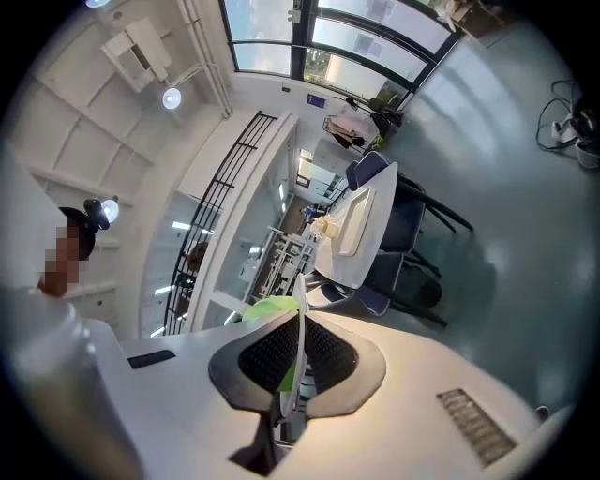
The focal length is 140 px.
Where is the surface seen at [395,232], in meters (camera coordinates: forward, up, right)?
(0.817, 0.065, 0.603)

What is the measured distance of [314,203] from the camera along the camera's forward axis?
5.93 m

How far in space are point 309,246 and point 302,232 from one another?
2.46m

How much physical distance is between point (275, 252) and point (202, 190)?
264.3cm

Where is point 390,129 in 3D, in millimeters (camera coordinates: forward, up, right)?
(2279, 2457, 1923)

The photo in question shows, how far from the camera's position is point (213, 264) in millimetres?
2991

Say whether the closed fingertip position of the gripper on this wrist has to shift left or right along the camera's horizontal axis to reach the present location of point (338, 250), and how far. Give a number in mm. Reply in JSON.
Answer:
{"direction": "right", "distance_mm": 227}

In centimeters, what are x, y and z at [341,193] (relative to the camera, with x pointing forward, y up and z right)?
(568.3, 209.3, 169.0)

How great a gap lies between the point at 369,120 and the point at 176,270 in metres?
6.05

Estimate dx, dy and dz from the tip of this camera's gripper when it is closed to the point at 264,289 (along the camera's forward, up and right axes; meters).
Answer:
(3.187, -1.069, -0.888)

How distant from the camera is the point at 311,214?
5850 mm

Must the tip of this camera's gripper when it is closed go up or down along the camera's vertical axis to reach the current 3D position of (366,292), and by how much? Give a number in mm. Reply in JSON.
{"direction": "down", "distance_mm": 227}

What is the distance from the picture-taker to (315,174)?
17.358ft

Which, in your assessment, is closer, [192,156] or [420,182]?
[420,182]

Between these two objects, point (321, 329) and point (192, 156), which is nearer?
point (321, 329)

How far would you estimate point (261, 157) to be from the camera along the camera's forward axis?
10.443 feet

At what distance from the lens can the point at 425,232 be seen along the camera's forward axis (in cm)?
100.4

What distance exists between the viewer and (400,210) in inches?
32.28

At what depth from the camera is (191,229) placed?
315.6 cm

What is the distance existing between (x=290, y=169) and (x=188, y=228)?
3953 mm

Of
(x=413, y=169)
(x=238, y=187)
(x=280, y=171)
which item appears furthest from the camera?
(x=280, y=171)

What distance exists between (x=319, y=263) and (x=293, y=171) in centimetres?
500.6

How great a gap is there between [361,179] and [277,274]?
288.4 cm

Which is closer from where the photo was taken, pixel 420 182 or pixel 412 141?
pixel 420 182

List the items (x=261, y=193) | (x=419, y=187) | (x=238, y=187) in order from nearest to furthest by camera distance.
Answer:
(x=419, y=187)
(x=238, y=187)
(x=261, y=193)

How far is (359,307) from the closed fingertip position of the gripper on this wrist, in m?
0.65

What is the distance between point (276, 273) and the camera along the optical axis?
332.5cm
